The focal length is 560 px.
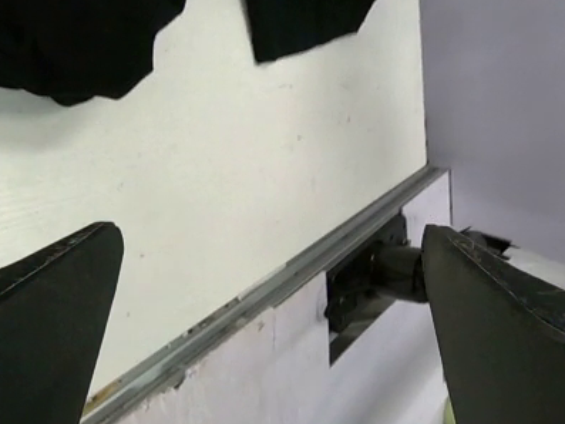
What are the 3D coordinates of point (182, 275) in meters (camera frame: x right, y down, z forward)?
(-0.071, 0.045, 0.402)

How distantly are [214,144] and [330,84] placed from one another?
0.188 meters

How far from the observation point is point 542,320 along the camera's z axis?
0.082 m

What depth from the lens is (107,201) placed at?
34.0 cm

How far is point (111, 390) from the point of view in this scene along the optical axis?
35.7cm

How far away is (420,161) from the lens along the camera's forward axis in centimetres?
78.8

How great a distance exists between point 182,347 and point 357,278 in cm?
26.8

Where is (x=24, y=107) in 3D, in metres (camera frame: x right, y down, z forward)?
(-0.135, -0.055, 0.289)

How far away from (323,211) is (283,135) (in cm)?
10.7

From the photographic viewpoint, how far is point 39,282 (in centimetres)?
10.6

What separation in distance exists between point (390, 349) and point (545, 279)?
0.280 metres

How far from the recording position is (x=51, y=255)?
0.117 metres

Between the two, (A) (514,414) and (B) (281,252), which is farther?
(B) (281,252)

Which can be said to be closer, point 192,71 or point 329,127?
point 192,71

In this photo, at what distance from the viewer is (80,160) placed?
1.053ft

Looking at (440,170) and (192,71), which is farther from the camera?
(440,170)

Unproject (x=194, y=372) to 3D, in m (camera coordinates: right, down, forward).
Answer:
(-0.064, 0.117, 0.417)

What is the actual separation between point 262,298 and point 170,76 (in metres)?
0.211

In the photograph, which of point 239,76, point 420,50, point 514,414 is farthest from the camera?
point 420,50

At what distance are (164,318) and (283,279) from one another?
0.150 meters

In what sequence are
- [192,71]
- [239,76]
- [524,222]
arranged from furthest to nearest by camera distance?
[524,222] → [239,76] → [192,71]

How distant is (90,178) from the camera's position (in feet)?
1.076

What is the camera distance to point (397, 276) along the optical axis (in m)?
0.621
